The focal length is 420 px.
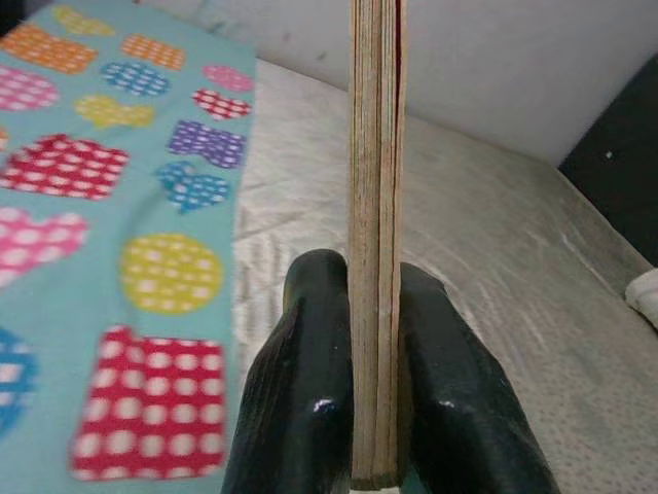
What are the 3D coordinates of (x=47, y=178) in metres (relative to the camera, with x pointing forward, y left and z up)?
(0.563, 0.386, 0.091)

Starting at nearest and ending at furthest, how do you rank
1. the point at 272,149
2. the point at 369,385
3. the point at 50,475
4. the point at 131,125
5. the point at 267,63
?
1. the point at 369,385
2. the point at 50,475
3. the point at 131,125
4. the point at 272,149
5. the point at 267,63

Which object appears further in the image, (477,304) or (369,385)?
(477,304)

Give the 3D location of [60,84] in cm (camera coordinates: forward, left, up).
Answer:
(72.9, 47.8, 28.2)

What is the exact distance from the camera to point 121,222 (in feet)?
1.82

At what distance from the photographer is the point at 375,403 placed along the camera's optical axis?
0.07 meters

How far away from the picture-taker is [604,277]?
1089mm

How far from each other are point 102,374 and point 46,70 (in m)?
0.62

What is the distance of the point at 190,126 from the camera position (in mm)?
807

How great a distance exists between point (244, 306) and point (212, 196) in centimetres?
22.4

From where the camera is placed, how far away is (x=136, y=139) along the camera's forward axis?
2.305 feet

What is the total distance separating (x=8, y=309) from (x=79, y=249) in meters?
0.10

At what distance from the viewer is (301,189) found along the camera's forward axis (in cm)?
80.5

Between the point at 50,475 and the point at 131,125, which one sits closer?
the point at 50,475

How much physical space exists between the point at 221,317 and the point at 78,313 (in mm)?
152

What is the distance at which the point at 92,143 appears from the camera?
65.0 centimetres

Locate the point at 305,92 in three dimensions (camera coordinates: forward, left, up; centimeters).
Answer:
(119.5, 7.8, 44.1)

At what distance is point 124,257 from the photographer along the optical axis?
516 millimetres

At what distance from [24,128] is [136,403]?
47.3 centimetres

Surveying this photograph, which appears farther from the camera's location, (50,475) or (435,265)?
(435,265)

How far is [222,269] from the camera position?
57.1 centimetres

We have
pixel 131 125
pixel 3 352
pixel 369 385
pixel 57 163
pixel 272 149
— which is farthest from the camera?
pixel 272 149

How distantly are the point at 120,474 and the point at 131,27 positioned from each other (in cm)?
101.7
